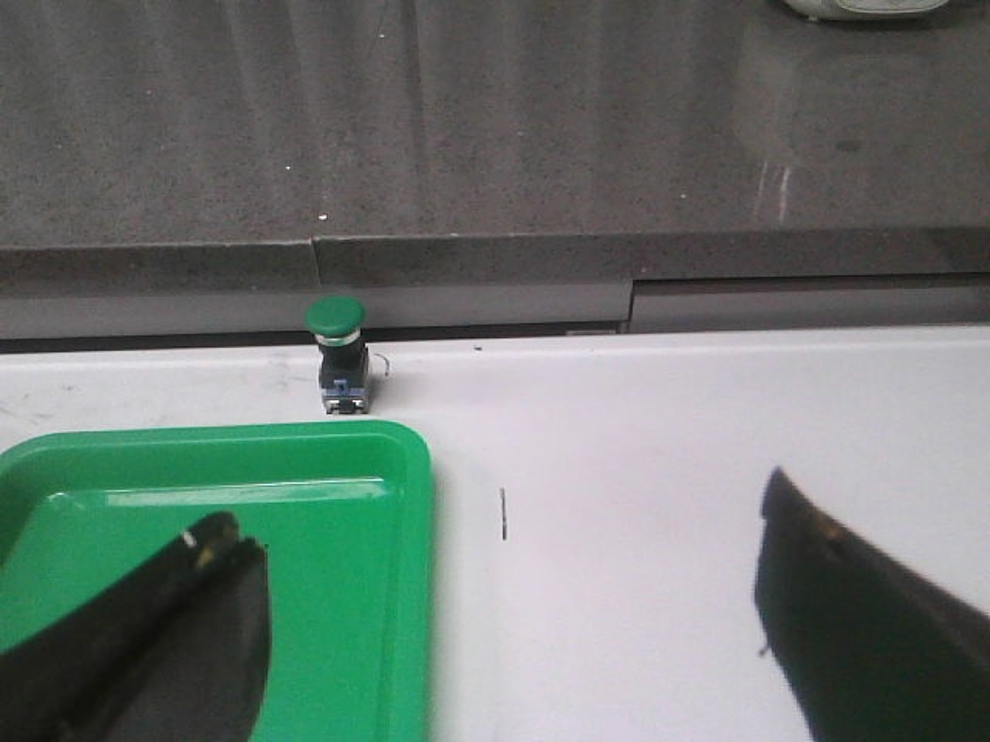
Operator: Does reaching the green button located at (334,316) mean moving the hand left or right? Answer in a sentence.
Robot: Compared with the jaws, the green button located at (334,316) is off to the left.
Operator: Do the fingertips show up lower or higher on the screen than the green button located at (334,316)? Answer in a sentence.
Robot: The fingertips are lower in the frame.
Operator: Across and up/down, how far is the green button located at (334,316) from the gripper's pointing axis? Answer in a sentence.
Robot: The alignment correction needed for the green button located at (334,316) in the gripper's frame is 10.4 centimetres to the left and 7.6 centimetres down.
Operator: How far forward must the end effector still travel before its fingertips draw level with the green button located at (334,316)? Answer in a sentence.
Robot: Counting only the direction the gripper points, the green button located at (334,316) is ahead of the jaw tips by 36.2 centimetres.
